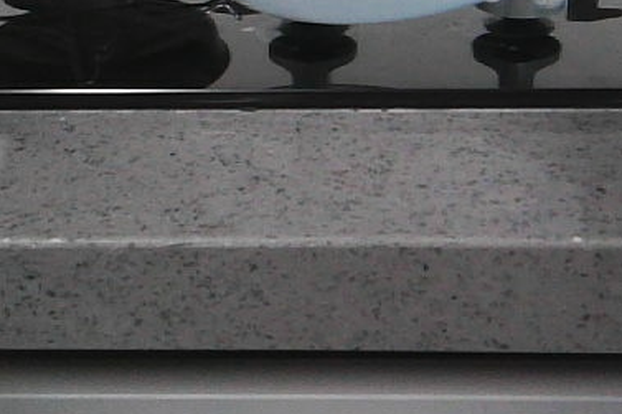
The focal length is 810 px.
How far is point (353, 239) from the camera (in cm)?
23.4
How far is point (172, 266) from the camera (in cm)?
23.7
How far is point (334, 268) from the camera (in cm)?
23.6
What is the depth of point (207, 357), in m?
0.286
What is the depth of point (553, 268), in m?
0.235
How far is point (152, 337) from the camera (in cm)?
24.7
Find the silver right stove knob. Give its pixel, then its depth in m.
(523, 2), 0.346 m
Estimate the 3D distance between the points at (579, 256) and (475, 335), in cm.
4.0
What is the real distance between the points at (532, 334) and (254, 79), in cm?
66.0
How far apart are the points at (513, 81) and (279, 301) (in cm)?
16.3
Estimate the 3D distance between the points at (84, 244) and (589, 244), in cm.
14.6
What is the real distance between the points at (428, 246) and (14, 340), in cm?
13.1
